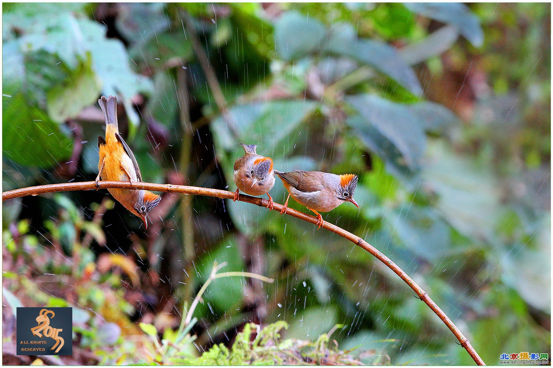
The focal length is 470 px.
1. How far is the bird at 121,165 to the large green leaf at 76,47?
20.7 centimetres.
2. Tell me the distance from the viewpoint to the spot at 225,271.
57.8 centimetres.
3. Range to the large green leaf at 76,47?
51.0 centimetres.
4. the stem at 184,176 or the bird at 121,165 nearer to camera
The bird.
5. Depth of the spot at 325,13 from the viewer?
65.6 centimetres.
